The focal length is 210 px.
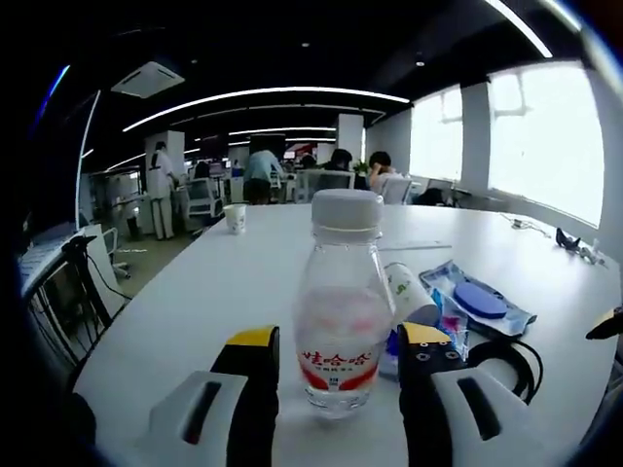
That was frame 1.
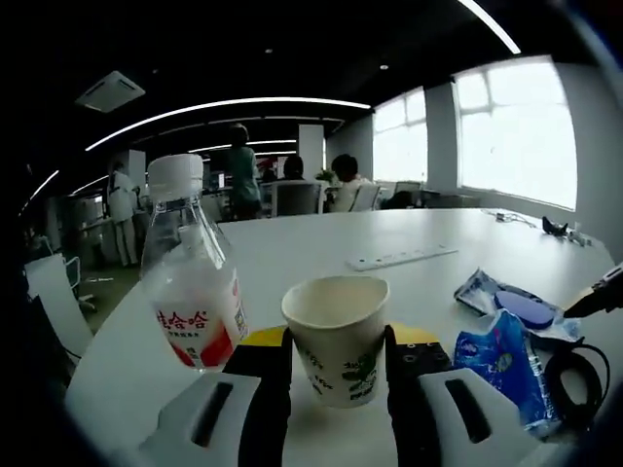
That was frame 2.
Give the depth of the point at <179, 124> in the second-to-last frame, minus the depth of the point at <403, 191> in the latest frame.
4.0 feet
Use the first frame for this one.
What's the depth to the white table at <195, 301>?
~0.9 feet
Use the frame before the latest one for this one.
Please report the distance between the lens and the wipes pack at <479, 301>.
~0.8 feet
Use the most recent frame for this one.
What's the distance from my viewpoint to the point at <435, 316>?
~0.7 feet
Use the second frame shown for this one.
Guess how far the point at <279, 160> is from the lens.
~17.9 feet
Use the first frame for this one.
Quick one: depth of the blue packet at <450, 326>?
~0.7 feet
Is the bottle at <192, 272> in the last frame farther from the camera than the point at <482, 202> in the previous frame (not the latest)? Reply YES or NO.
NO
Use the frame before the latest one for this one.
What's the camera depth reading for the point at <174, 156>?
~11.9 feet
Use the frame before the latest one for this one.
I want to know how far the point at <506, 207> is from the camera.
~5.8 feet
